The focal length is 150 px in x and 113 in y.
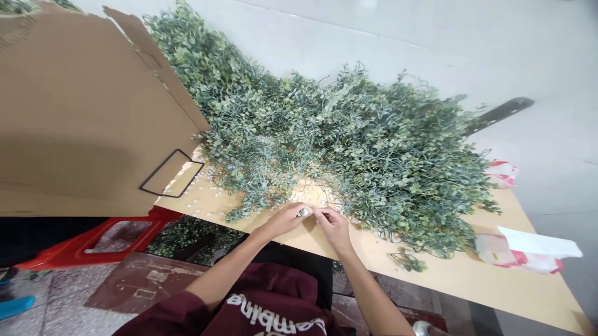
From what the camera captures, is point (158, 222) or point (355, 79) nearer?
point (355, 79)

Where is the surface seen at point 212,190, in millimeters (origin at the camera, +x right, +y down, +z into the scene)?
(-229, 85, 426)

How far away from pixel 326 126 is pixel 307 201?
12.46 inches

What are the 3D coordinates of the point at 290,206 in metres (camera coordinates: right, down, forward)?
(-0.004, 0.122, 0.360)

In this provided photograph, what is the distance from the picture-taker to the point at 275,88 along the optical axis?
0.495 metres

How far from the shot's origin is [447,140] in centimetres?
37.8

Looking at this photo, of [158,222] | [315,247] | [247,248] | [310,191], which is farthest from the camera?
[158,222]

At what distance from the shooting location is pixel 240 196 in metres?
0.428

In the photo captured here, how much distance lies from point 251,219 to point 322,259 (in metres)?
0.328

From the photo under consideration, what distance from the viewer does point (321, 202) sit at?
442 mm

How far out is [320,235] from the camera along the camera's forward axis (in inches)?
15.37

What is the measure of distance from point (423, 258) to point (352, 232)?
0.190 metres

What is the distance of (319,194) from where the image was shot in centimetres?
45.5

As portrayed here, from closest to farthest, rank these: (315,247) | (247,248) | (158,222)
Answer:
(247,248) < (315,247) < (158,222)

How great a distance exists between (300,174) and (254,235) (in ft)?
0.845

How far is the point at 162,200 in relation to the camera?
1.316ft

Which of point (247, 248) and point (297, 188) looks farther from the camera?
point (297, 188)

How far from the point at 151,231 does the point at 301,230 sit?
1005 millimetres

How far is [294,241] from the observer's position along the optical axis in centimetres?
37.7

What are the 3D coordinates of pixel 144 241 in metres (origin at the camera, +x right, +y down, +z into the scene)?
(-0.831, 0.544, 0.829)

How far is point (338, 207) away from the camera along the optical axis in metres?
0.440

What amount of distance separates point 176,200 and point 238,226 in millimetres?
196
